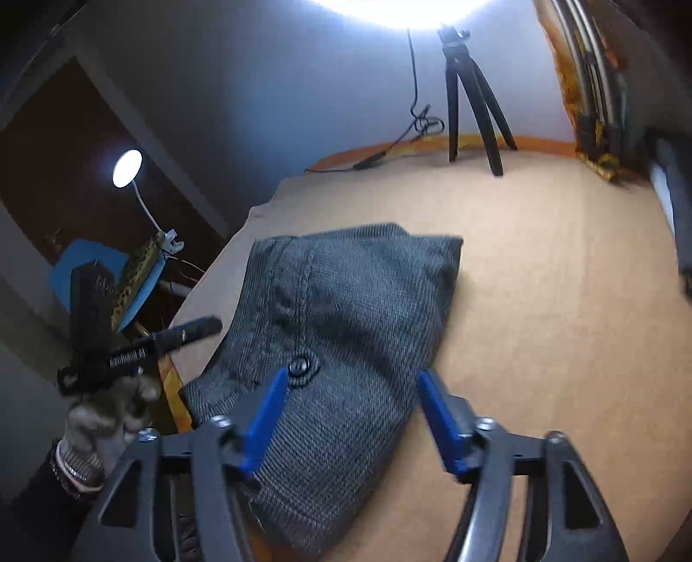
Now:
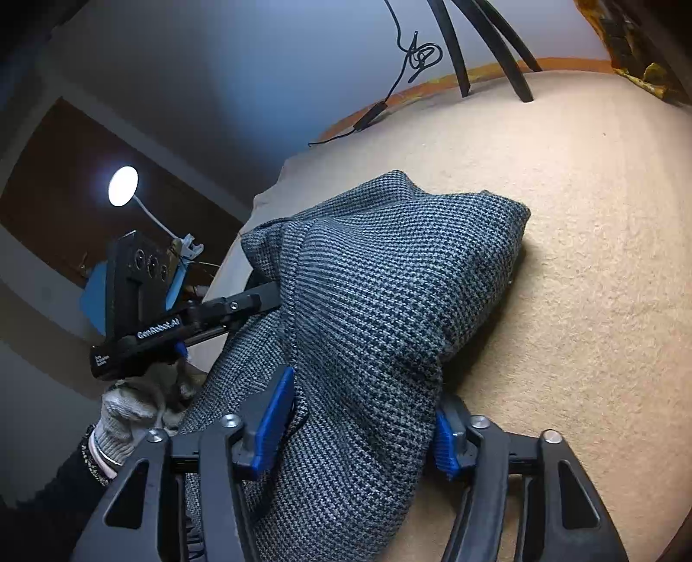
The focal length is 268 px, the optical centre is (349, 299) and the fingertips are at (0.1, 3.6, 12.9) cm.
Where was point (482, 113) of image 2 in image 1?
[463, 178]
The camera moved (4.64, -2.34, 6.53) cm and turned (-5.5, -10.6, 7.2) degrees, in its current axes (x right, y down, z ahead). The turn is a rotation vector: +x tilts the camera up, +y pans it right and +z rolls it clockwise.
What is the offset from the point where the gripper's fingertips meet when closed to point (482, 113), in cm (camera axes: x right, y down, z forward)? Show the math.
Same point in image 1: (463, 178)
Lens distortion: too large to triangulate
Estimated depth ~ 18.3 cm
Right of the camera ~ 12.5 cm
Down from the camera ~ -17.6 cm
Offset = (right, down, depth) - fingertips = (12.5, -17.6, 18.3) - (0.1, 3.6, 12.9) = (12.4, -21.2, 5.4) cm
Would closing now pinch that exact spot? no
